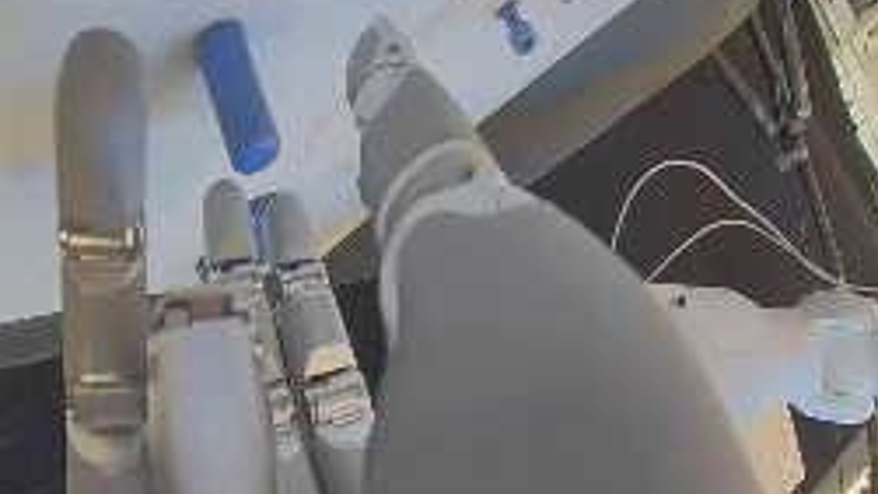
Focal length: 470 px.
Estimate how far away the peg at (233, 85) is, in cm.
13.1
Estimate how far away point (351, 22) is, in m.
0.184
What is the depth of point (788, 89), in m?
0.590
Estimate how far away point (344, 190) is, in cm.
34.0
